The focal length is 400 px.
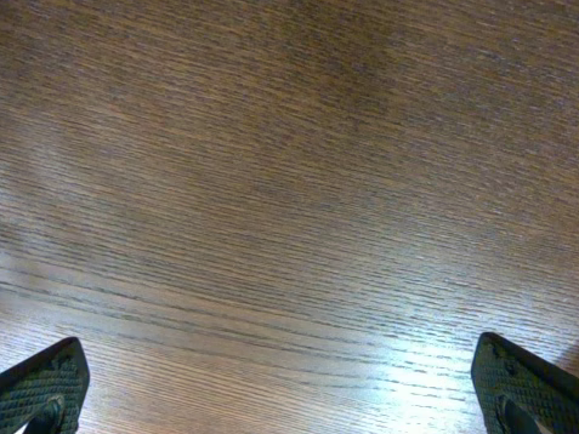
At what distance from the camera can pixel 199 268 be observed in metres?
0.16

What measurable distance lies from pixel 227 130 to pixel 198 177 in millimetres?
21

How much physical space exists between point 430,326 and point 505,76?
9.6 cm

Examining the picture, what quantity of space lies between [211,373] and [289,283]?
6.0 cm

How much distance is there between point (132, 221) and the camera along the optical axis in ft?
0.49

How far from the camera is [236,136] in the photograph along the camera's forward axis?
0.14m

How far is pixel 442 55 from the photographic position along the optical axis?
123mm

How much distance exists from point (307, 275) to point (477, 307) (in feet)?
0.22

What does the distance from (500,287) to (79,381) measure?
14.4cm

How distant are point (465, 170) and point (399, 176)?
2.2cm

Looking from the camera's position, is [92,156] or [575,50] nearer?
[575,50]

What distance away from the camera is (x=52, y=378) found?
0.261 ft

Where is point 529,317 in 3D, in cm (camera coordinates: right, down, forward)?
(9.5, 4.0, 15.6)

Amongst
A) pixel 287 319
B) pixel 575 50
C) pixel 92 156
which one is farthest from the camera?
pixel 287 319

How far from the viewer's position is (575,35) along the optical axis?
0.390 ft

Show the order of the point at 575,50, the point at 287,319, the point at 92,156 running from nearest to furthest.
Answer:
the point at 575,50
the point at 92,156
the point at 287,319

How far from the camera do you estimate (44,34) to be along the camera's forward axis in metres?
0.13

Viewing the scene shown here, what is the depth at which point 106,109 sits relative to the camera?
13.5cm

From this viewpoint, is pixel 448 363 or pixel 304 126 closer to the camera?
pixel 304 126

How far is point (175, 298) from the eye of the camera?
0.533 feet

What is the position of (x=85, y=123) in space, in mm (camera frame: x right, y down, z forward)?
(-72, -33, 138)

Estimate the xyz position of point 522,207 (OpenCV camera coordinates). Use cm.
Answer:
(8.2, -0.3, 14.0)

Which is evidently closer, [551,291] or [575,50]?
[575,50]
